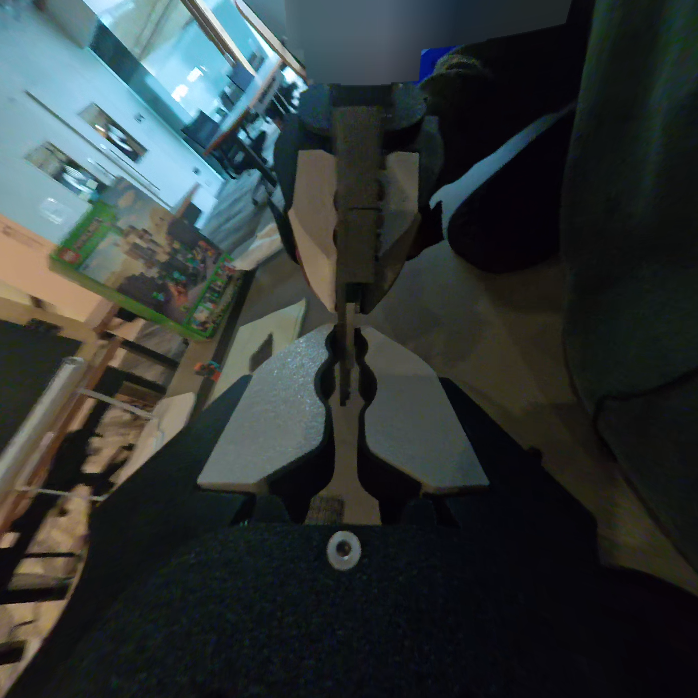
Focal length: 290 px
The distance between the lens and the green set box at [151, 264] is 21.6 inches.
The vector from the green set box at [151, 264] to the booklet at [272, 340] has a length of 11.9 inches.
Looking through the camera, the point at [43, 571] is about 89.9 inches away.
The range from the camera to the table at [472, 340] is 10.0 inches.
